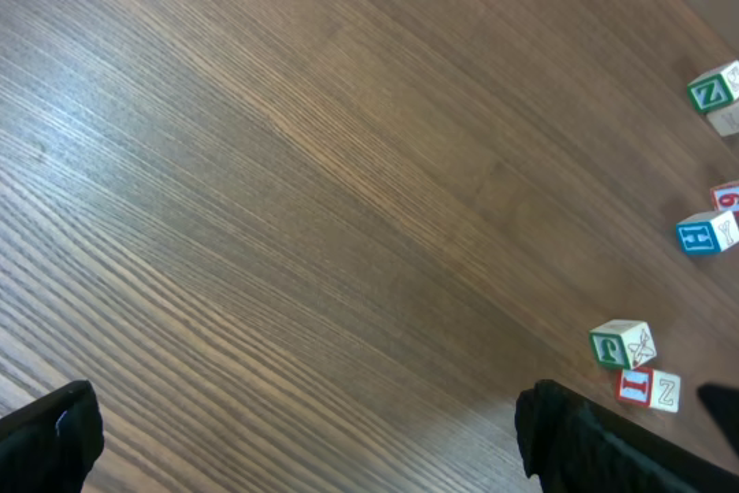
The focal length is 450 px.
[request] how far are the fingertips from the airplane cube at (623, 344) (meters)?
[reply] 0.348 m
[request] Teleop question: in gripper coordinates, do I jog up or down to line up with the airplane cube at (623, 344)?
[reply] down
